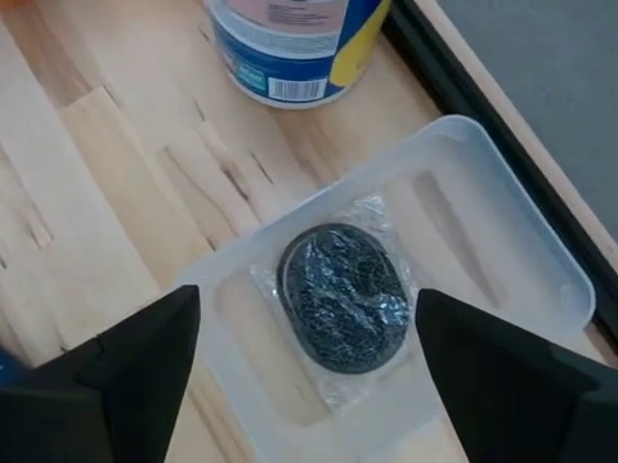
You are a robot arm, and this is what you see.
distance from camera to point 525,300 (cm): 28.7
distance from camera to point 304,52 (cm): 21.8
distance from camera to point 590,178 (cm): 126.6
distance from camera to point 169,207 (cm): 27.7
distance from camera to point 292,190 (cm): 28.5
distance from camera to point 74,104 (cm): 28.1
